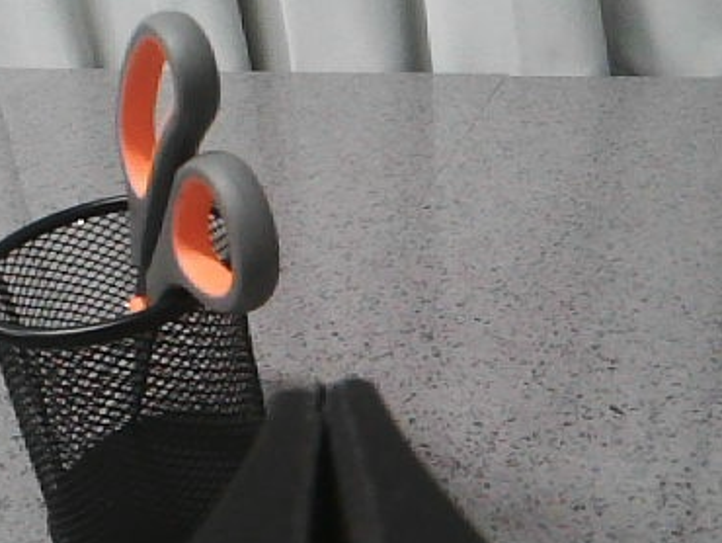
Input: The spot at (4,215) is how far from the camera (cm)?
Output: 57.1 cm.
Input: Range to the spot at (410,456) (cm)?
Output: 9.6 cm.
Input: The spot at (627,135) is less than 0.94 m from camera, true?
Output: Yes.
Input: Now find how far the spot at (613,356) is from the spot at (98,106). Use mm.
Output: 487 mm.
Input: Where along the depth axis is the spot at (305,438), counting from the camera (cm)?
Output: 9.8 cm.
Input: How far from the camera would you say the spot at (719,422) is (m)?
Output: 0.347 m.
